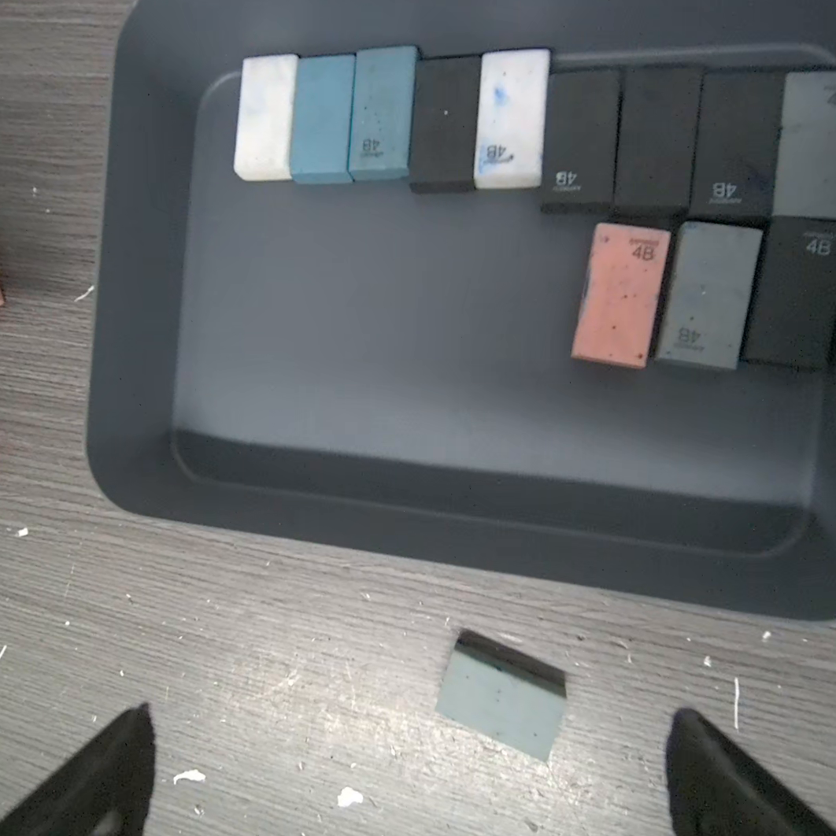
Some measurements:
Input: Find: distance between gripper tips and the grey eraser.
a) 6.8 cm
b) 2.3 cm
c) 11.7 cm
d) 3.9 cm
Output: c
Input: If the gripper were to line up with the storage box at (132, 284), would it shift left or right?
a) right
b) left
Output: b
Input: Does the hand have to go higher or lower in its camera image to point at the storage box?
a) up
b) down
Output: a
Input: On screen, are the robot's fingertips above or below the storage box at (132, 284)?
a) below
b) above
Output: a
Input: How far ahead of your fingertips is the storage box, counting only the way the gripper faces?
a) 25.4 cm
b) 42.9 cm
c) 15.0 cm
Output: c
